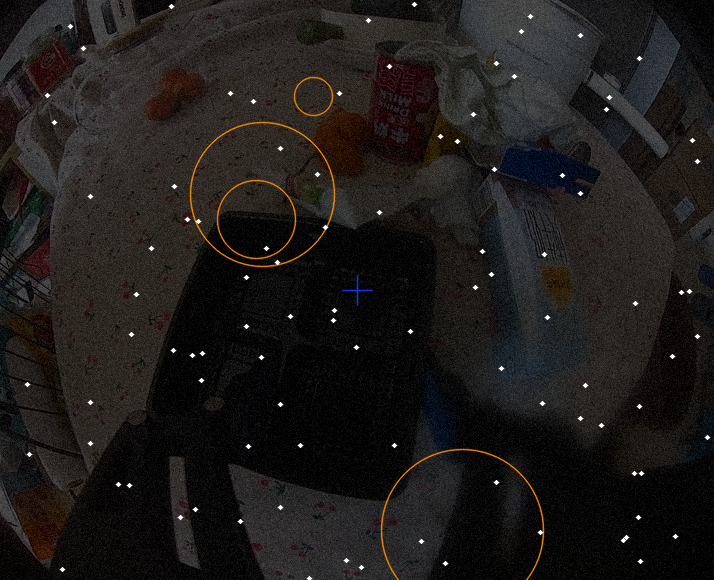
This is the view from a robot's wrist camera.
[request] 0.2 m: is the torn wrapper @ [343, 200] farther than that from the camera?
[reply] no
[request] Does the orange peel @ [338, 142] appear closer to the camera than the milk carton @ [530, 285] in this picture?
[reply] no
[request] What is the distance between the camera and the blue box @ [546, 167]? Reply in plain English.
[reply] I'd estimate 0.107 m.
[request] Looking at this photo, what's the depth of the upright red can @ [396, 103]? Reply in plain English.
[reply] It's about 0.144 m away.
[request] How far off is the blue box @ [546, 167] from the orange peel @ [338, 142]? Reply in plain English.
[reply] My estimate is 0.127 m.
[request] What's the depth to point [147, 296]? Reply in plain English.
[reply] Its depth is about 0.146 m.
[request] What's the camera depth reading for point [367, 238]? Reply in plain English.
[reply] 0.129 m from the camera.
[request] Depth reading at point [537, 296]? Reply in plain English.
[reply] Around 0.112 m.
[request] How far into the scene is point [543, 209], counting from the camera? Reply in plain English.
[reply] Approximately 0.129 m.
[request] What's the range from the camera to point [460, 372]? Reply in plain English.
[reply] It's 0.135 m away.
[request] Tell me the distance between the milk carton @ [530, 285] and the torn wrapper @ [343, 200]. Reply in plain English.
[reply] Around 0.100 m.
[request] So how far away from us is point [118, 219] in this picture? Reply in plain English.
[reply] The depth is 0.169 m.
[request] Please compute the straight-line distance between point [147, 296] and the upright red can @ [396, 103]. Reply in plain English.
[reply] The distance is about 0.203 m.
